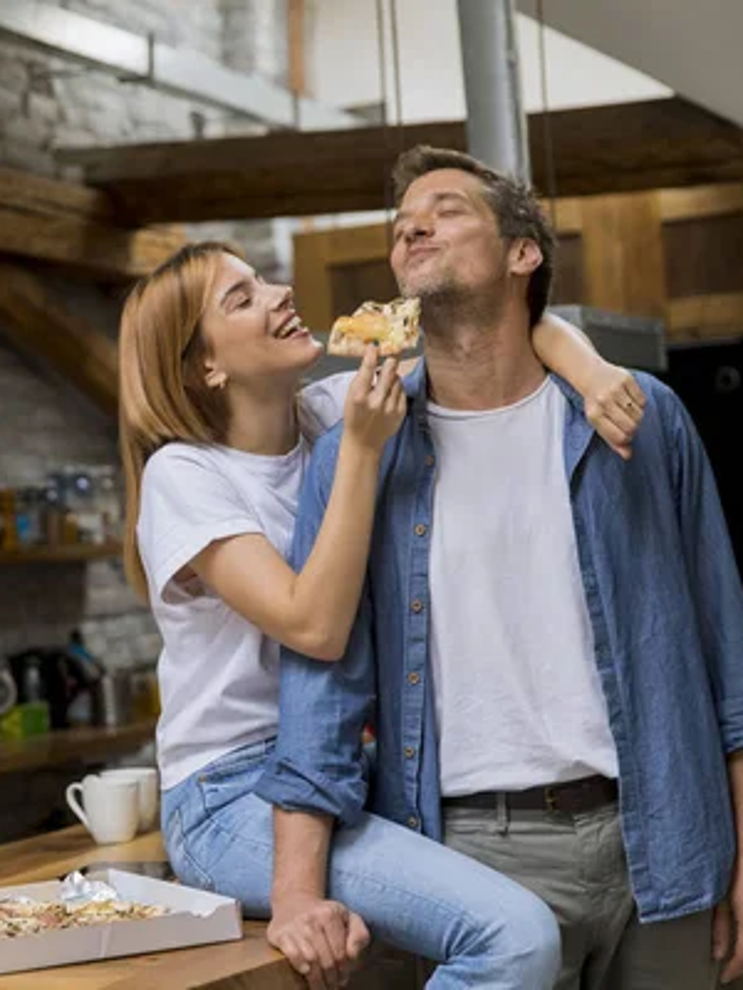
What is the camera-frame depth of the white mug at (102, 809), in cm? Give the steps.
Edges: (65, 802), (138, 802)
Real size parallel to the image plane ≈ 12.7 cm
Size in the image = 138 − 65 = 73 px
Focal length ≈ 1890 px
Distance from the camera = focal length × real size / size in the image = 1890 × 12.7 / 73 = 328.8 cm
